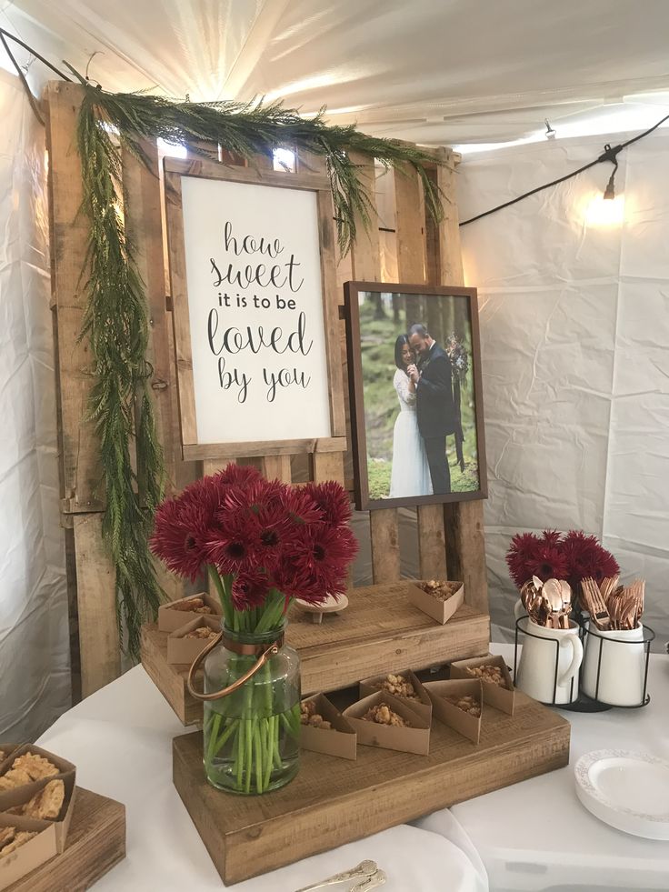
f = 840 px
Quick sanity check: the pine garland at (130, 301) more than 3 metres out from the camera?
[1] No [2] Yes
1
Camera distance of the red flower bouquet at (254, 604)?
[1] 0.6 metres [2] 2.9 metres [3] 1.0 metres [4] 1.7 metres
3
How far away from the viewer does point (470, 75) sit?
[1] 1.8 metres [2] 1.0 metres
1
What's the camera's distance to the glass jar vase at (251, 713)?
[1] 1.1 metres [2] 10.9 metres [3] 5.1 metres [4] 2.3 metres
1
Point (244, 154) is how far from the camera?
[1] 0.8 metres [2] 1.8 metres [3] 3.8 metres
2
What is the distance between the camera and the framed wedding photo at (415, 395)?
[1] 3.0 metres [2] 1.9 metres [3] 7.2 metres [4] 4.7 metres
2
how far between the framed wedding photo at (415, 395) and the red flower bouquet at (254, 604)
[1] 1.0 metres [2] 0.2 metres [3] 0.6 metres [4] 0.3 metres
1
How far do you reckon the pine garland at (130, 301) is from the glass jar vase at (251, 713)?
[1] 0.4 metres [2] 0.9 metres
2
